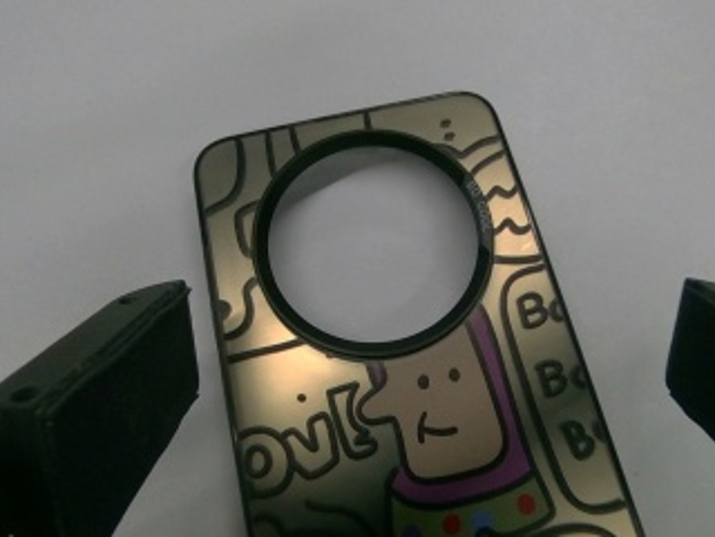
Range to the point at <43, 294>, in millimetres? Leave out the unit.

126

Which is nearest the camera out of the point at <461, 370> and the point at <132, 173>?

point at <461, 370>

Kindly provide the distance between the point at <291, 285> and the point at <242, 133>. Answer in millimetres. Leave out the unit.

41

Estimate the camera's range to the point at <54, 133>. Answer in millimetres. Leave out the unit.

139

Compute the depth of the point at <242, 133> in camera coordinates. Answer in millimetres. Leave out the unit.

126

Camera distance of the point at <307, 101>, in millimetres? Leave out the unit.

140

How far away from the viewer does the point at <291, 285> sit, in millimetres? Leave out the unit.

125

